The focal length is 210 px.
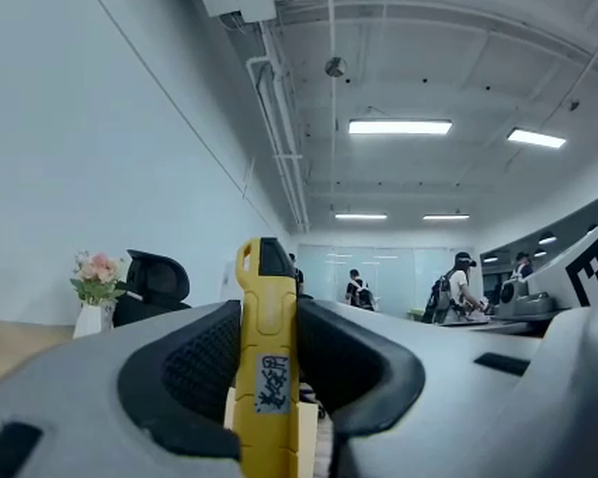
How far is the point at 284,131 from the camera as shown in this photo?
7.487 ft

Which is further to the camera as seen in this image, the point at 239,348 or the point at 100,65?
the point at 100,65

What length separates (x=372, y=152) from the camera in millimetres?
3871

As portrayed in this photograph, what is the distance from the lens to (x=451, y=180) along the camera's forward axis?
15.105 feet

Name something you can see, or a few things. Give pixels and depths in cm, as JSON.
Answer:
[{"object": "knife", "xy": [267, 386], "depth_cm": 9.2}]

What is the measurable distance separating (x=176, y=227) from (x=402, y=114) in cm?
343.7

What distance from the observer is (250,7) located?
912 millimetres

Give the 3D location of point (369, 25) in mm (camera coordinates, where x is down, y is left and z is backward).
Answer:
(-2190, -870, -1536)

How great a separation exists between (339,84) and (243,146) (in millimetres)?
1563

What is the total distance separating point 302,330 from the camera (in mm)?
104

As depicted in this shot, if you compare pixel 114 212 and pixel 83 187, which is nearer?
pixel 83 187

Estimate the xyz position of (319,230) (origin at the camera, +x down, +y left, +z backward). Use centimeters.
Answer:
(-21.5, -54.0, -564.7)

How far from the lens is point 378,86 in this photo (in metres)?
2.360

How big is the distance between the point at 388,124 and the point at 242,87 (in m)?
1.755

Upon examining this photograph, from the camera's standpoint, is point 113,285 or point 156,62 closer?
point 113,285

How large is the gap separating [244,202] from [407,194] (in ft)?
14.123

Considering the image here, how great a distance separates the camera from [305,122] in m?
3.199

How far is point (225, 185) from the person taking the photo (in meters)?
1.996
